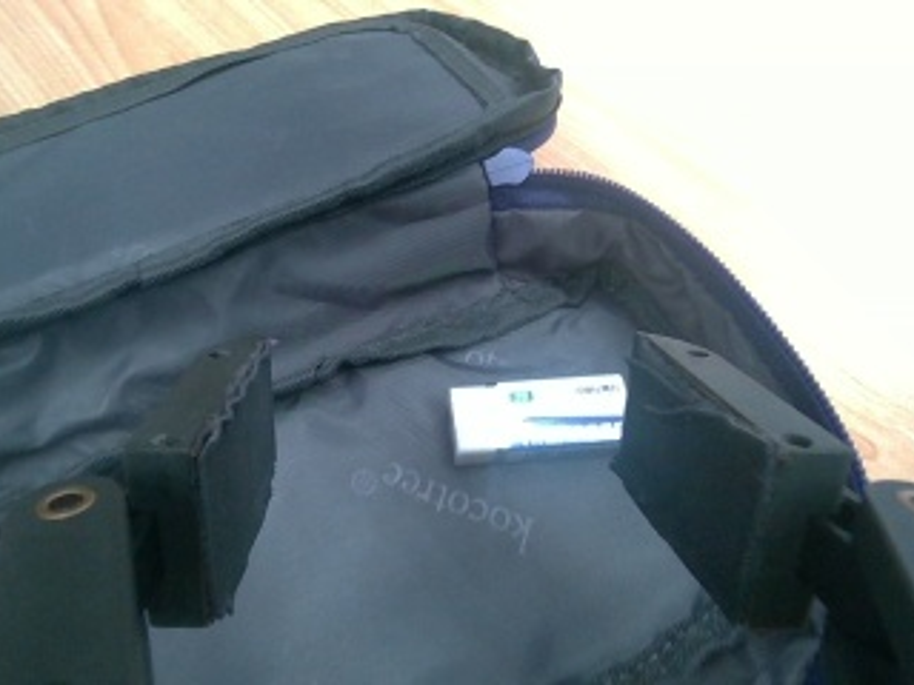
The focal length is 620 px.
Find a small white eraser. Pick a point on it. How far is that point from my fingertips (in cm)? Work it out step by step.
Where the fingertips would meet: at (444, 378), depth ~ 11.2 cm
Small white eraser: at (521, 420), depth ~ 14.8 cm
Forward = object depth - fingertip depth = 14.8 - 11.2 = 3.6 cm
Right of the fingertips ~ 2.1 cm
Down from the fingertips ~ 1.2 cm
Straight-line distance = sqrt(forward**2 + right**2 + down**2) = sqrt(3.6**2 + 2.1**2 + 1.2**2) = 4.3 cm
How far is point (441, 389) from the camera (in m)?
0.162
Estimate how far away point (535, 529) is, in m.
0.145
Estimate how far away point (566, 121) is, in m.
0.221
